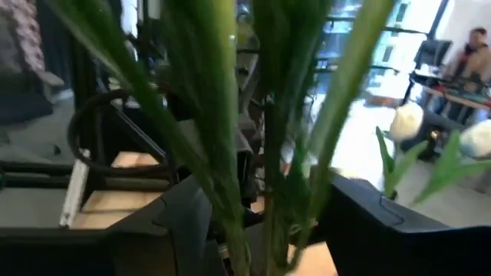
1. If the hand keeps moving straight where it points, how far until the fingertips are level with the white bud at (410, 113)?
184 mm.
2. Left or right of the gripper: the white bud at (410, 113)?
Right.
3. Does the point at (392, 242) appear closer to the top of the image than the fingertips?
No.
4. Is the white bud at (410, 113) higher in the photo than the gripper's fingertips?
Yes.
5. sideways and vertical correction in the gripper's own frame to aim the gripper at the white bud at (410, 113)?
Right 184 mm and down 22 mm.
